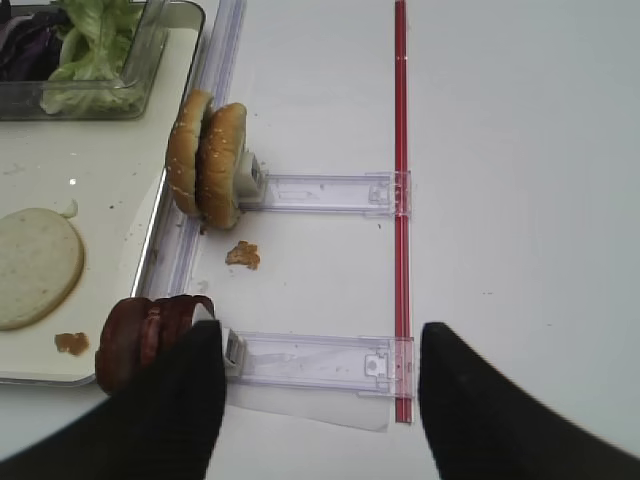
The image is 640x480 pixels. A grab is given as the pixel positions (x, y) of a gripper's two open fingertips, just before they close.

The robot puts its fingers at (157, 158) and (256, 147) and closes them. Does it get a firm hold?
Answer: Yes

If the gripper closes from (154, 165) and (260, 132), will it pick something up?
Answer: Yes

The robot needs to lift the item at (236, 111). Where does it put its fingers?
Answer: [[162, 150], [256, 151]]

